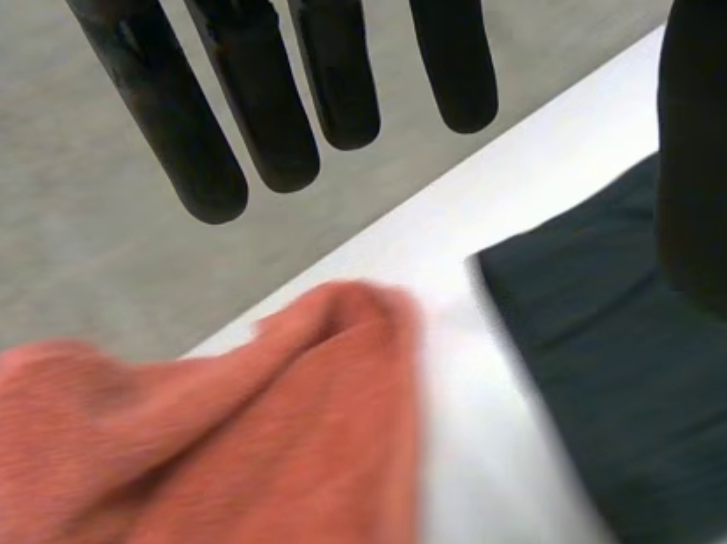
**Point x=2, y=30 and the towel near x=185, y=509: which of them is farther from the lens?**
Point x=2, y=30

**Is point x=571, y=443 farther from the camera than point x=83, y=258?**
No

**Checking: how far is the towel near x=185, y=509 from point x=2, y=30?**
18.7 inches

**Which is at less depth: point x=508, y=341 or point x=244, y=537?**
Point x=244, y=537

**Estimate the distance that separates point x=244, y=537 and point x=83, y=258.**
17.1 inches

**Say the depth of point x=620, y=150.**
19.8 inches

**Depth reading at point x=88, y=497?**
11.3 inches

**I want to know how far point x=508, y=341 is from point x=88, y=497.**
8.5 inches

